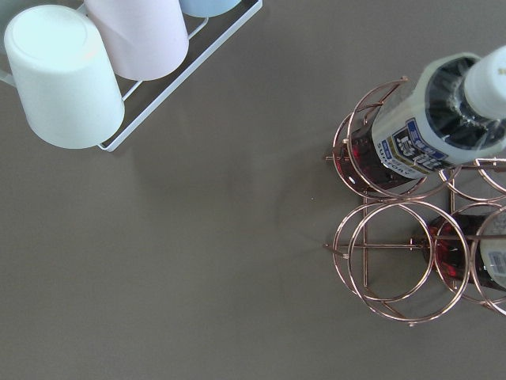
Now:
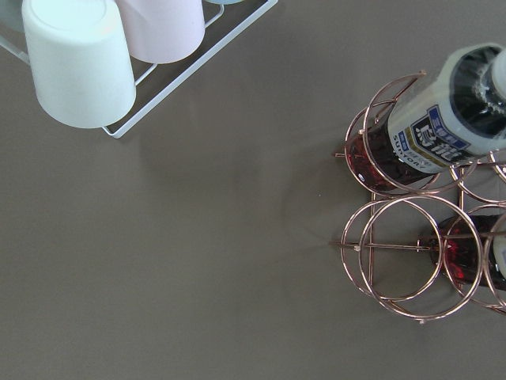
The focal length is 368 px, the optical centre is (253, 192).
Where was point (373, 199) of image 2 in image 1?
[365, 202]
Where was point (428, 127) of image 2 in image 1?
[407, 139]
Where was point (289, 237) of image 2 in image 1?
[284, 242]
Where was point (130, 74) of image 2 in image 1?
[116, 93]
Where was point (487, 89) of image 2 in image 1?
[461, 102]
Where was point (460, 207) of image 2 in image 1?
[450, 206]
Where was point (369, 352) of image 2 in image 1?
[366, 350]
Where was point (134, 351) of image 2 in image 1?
[139, 358]
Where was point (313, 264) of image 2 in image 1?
[308, 267]
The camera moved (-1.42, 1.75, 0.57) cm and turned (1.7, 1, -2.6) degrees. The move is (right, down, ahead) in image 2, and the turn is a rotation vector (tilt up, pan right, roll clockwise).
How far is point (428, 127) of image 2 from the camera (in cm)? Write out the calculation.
In image 1: (407, 139)
Lens distortion: small
With the camera's turn undone = (407, 139) rotated by (-1.7, -1, 2.6) degrees = (401, 157)
Parallax in y = 157 - 127 = 30 px
Pixels from centre = 157 - 192 = -35 px
Depth = (focal length * move down - pixels from centre * move ahead) / parallax = (368 * 1.75 - (-35) * 0.57) / 30 = (644 - (-19.95)) / 30 = 663.95 / 30 = 22.1 cm
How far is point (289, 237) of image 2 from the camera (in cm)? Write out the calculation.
In image 1: (284, 242)
Lens distortion: small
With the camera's turn undone = (284, 242) rotated by (-1.7, -1, 2.6) degrees = (275, 254)
Parallax in y = 254 - 237 = 17 px
Pixels from centre = 254 - 192 = 62 px
Depth = (focal length * move down - pixels from centre * move ahead) / parallax = (368 * 1.75 - 62 * 0.57) / 17 = (644 - 35.34) / 17 = 608.66 / 17 = 35.8 cm
